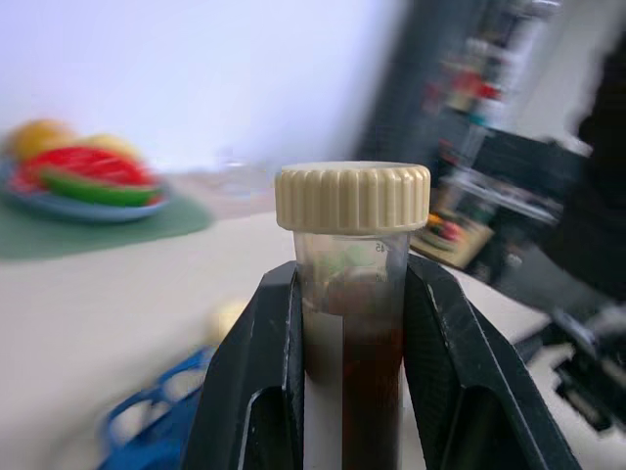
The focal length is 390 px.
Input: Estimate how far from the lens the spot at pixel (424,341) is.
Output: 0.072 metres
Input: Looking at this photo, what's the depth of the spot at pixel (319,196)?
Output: 0.074 metres
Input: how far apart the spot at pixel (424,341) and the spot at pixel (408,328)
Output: 0.011 metres
